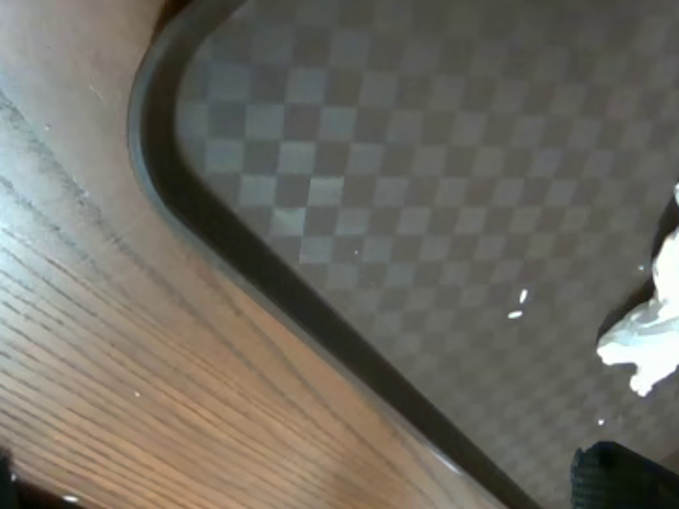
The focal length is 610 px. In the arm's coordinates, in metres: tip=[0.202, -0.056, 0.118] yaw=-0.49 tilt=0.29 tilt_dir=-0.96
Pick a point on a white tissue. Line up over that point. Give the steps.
White tissue: pixel (668, 330)
Where the gripper would land: (185, 156)
Offset right in the image ≈ 0.217 m
Offset up in the image ≈ -0.102 m
Image right, in the arm's axes = (cos(yaw), sin(yaw)) = (cos(-0.49), sin(-0.49)) = (0.882, -0.471)
Image up, in the arm's axes = (-sin(yaw), cos(yaw)) = (0.471, 0.882)
Move = offset right × image right + offset up × image up = 0.217 × (0.882, -0.471) + (-0.102) × (0.471, 0.882) = (0.143, -0.192) m
New position = tip + move = (0.202, -0.056) + (0.143, -0.192) = (0.345, -0.248) m
Distance to move = √(0.143² + (-0.192)²) = 0.239 m
Lined up to begin with (within 0.02 m)? 0.239 ≥ 0.02, so no
